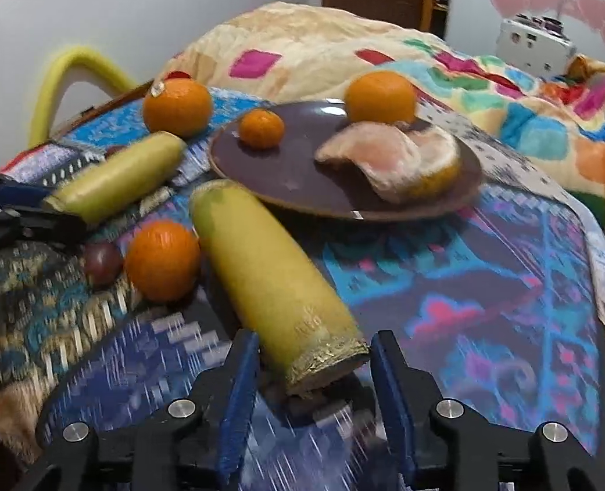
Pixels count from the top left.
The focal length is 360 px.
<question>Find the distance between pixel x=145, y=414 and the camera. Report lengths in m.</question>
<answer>0.116 m</answer>
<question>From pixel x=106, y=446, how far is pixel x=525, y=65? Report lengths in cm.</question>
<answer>182.4 cm</answer>
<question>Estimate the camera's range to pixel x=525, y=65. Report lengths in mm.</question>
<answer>1260 mm</answer>
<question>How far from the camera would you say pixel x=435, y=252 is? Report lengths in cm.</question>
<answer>19.2 cm</answer>
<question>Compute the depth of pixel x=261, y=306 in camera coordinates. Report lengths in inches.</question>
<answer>5.0 in</answer>
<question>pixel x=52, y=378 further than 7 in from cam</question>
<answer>No</answer>
